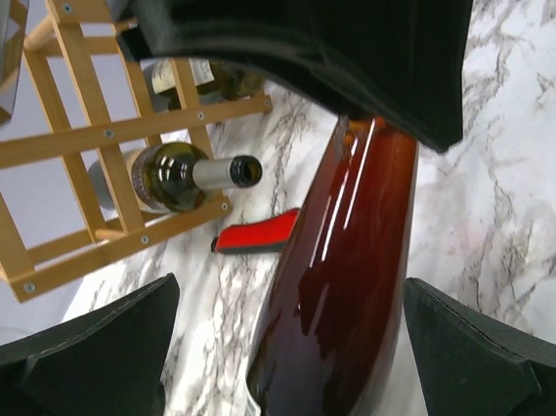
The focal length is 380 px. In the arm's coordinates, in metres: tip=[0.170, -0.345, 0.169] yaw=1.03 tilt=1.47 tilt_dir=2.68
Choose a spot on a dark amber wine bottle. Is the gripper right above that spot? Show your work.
Dark amber wine bottle: at (326, 331)
Spot straight below the gripper: (312, 300)
Gap right in the picture ~ -0.001 m
Gap up in the picture ~ -0.011 m
Picture right, in the arm's axes = (cos(yaw), sin(yaw)) = (cos(1.03), sin(1.03)) = (0.515, 0.857)
Picture up, in the arm's axes = (-sin(yaw), cos(yaw)) = (-0.857, 0.515)
Move = gap right * picture right + gap up * picture up = -0.001 * (0.515, 0.857) + (-0.011) * (-0.857, 0.515) = (0.009, -0.007) m
Goal = tip + move = (0.170, -0.345) + (0.009, -0.007) = (0.179, -0.352) m
Length of the move = sqrt(0.009**2 + (-0.007)**2) = 0.011 m
Lined up (within 0.02 m)? 0.011 < 0.02, so yes
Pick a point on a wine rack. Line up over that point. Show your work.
Wine rack: at (33, 270)
Spot straight below the gripper: (312, 300)
Gap right in the picture ~ -0.265 m
Gap up in the picture ~ 0.084 m
Picture right, in the arm's axes = (cos(yaw), sin(yaw)) = (cos(1.03), sin(1.03)) = (0.515, 0.857)
Picture up, in the arm's axes = (-sin(yaw), cos(yaw)) = (-0.857, 0.515)
Move = gap right * picture right + gap up * picture up = -0.265 * (0.515, 0.857) + 0.084 * (-0.857, 0.515) = (-0.208, -0.184) m
Goal = tip + move = (0.170, -0.345) + (-0.208, -0.184) = (-0.038, -0.529) m
Length of the move = sqrt((-0.208)**2 + (-0.184)**2) = 0.278 m
Already lined up (within 0.02 m)? 0.278 >= 0.02, so no
